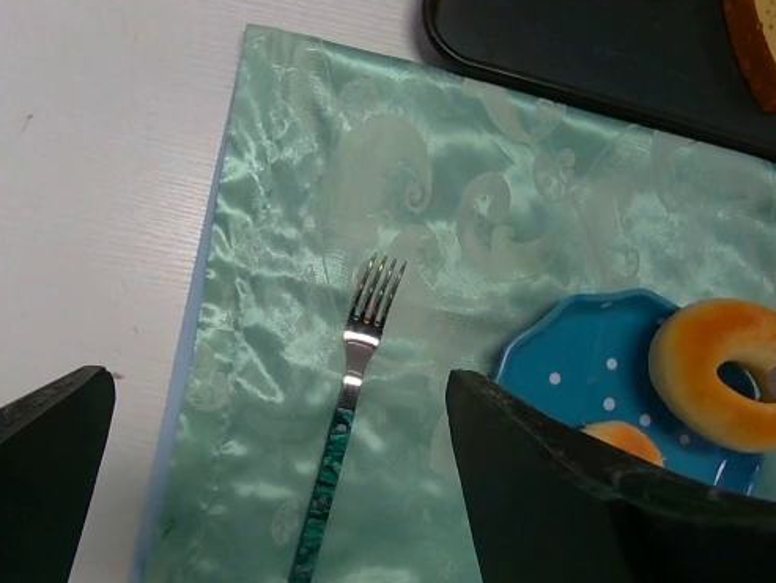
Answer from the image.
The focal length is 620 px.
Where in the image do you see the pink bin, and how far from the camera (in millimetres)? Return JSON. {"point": null, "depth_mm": null}
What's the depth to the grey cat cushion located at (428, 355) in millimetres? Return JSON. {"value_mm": null}
